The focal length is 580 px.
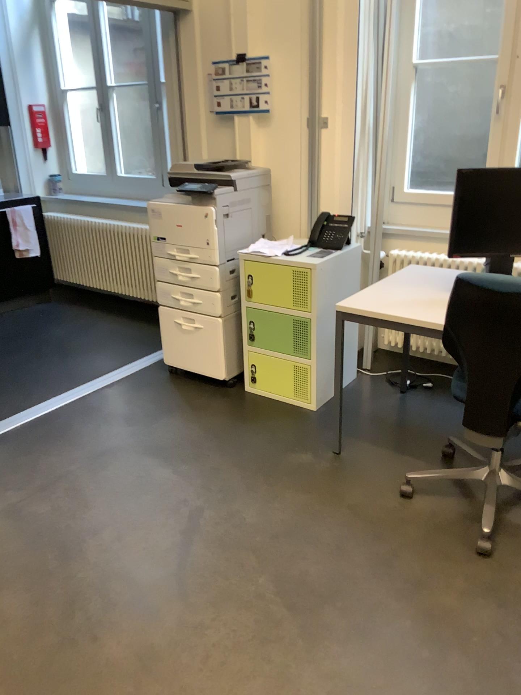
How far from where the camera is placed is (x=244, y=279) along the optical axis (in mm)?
3154

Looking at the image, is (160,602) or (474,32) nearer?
(160,602)

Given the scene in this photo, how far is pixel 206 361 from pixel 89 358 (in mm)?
934

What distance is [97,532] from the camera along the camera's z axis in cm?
221

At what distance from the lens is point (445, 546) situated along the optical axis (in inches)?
82.2

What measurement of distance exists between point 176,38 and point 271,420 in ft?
8.02

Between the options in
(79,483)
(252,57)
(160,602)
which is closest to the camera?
(160,602)

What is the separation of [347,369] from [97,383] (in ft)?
4.88

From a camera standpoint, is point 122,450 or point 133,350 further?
point 133,350

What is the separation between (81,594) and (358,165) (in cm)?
249

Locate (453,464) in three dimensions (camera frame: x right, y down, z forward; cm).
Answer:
(83, 53, 247)

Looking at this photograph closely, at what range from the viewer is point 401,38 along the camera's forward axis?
327cm

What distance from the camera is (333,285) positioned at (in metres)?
2.95

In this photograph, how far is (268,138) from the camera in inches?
133

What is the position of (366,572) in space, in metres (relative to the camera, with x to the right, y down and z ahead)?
(0.37, 0.80, 1.98)

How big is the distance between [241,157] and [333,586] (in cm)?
257

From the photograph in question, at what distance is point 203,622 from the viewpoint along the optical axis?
5.92 ft

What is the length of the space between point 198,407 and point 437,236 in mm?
1726

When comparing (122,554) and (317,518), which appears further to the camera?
(317,518)

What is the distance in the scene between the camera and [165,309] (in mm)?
3377

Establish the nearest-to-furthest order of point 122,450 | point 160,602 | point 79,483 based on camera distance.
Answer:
point 160,602
point 79,483
point 122,450

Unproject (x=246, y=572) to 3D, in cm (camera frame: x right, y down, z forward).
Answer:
(-4, 81, 200)

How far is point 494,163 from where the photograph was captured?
315 cm
